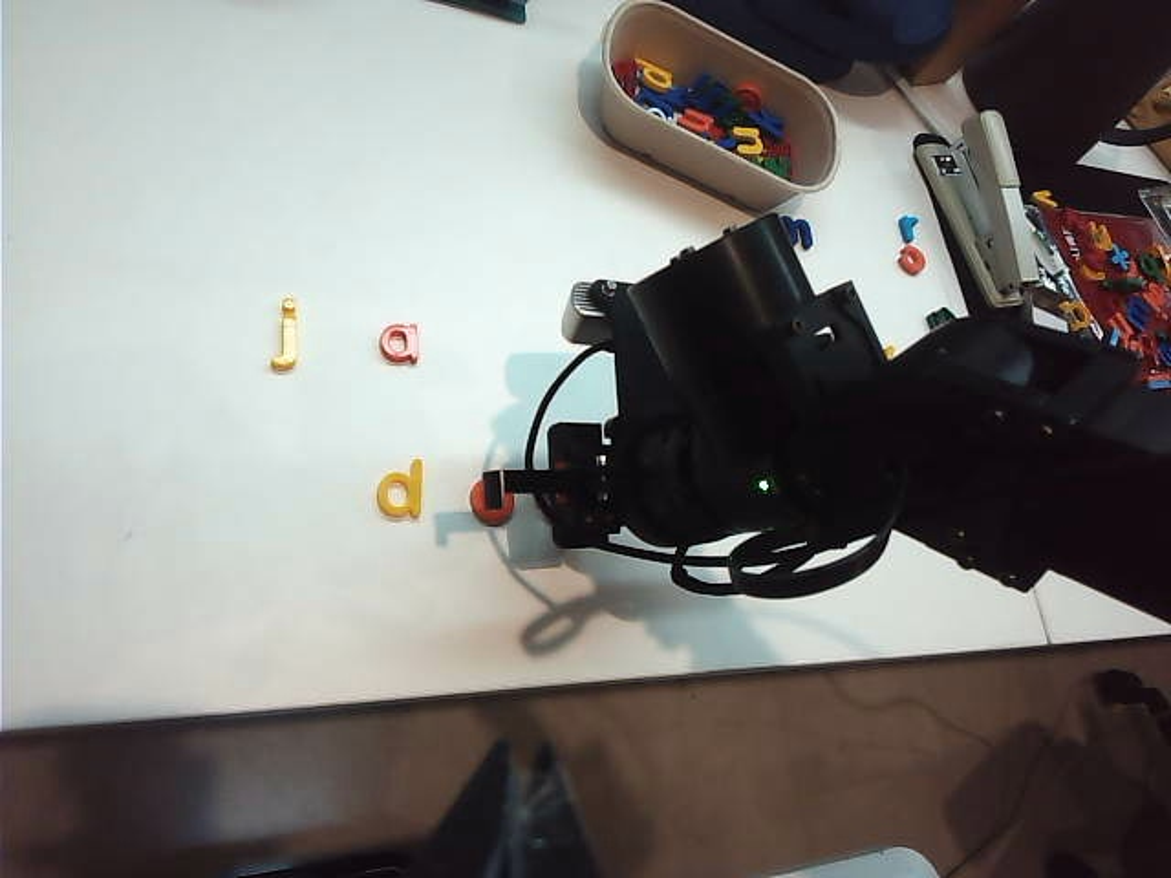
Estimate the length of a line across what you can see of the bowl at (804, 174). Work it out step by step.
Real size: about 18.6 cm
Edge pixels: (603, 55), (834, 170)
Size in the image = sqrt((834 - 603)^2 + (170 - 55)^2) = 258 px
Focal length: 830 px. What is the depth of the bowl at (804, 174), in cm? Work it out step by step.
Distance = focal length * real size / size in the image = 830 * 18.6 / 258 = 59.8 cm
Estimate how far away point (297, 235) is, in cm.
47.9
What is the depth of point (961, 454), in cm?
23.1
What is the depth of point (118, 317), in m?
0.42
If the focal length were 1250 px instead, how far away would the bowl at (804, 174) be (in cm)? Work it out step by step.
Distance = focal length * real size / size in the image = 1250 * 18.6 / 258 = 90.1 cm
